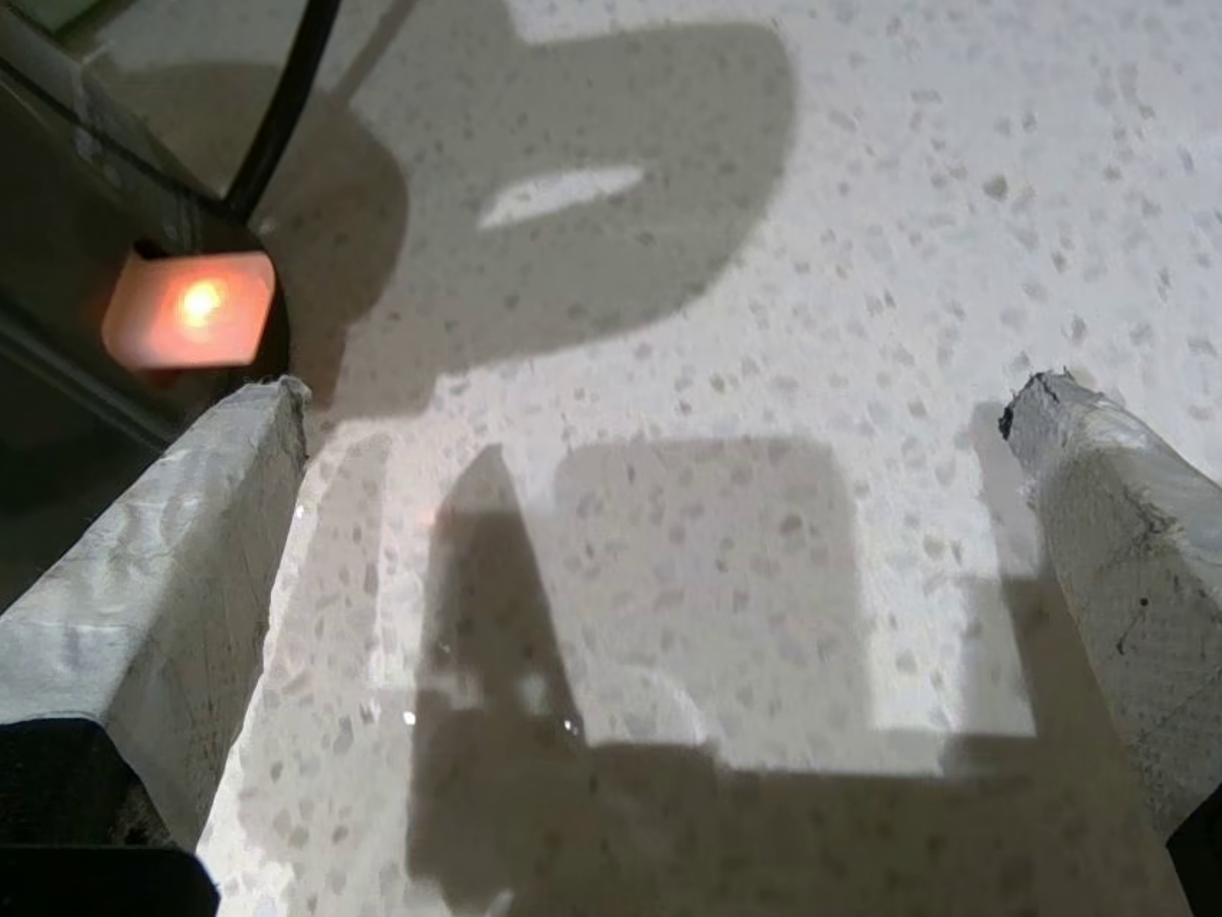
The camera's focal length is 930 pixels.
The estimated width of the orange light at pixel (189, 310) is 2.5 centimeters.
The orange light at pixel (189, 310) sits 14.2 centimeters from the camera.
